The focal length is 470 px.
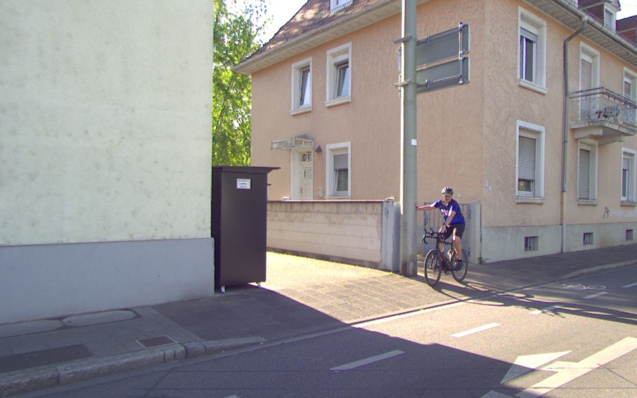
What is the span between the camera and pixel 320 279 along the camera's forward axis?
8.55m

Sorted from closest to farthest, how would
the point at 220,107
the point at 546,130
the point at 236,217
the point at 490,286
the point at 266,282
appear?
1. the point at 236,217
2. the point at 266,282
3. the point at 490,286
4. the point at 546,130
5. the point at 220,107

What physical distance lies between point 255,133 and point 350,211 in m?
11.0

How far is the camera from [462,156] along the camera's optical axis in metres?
12.6

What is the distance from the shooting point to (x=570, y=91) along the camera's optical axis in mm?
15075

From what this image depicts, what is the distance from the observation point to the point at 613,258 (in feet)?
43.0

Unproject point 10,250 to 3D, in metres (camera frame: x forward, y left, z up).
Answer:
(5.59, 3.63, -0.59)

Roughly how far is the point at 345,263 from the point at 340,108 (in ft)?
24.0

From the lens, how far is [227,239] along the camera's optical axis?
745cm

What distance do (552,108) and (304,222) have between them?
8582mm

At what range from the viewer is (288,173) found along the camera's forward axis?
18.9 meters

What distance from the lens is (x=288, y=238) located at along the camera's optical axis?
42.2ft

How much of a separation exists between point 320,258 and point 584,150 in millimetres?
11063

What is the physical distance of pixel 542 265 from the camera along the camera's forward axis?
456 inches

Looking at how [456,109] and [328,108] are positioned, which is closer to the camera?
[456,109]

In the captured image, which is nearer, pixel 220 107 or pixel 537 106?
pixel 537 106

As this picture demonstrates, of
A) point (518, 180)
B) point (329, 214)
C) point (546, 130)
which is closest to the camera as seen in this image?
point (329, 214)

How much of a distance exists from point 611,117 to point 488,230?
6415 mm

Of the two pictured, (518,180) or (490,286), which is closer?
(490,286)

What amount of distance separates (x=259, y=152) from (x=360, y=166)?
650cm

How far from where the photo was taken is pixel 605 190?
1706 cm

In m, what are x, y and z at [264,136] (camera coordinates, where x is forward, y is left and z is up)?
(20.24, 2.30, 2.59)

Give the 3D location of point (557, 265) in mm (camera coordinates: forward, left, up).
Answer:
(11504, -5972, -1596)
